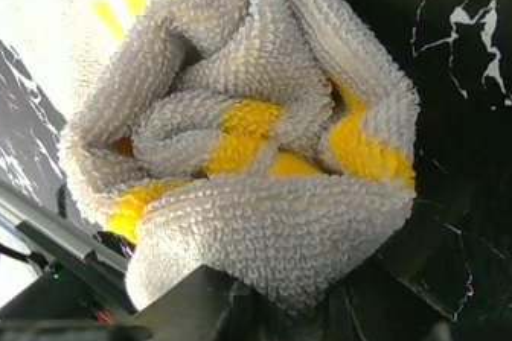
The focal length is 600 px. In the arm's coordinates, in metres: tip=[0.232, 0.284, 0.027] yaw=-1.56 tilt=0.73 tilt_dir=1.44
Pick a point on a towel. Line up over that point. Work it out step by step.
Towel: pixel (240, 130)
Going straight down, the gripper lands at: (337, 180)
Gap right in the picture ~ -0.001 m
Gap up in the picture ~ 0.041 m
Picture right, in the arm's axes = (cos(yaw), sin(yaw)) = (cos(-1.56), sin(-1.56)) = (0.011, -1.000)
Picture up, in the arm's axes = (-sin(yaw), cos(yaw)) = (1.000, 0.011)
Move = gap right * picture right + gap up * picture up = -0.001 * (0.011, -1.000) + 0.041 * (1.000, 0.011) = (0.041, 0.001) m
New position = tip + move = (0.232, 0.284) + (0.041, 0.001) = (0.273, 0.285) m
Length of the move = sqrt(0.041**2 + 0.001**2) = 0.041 m
Lined up already (within 0.02 m)? 0.041 >= 0.02, so no
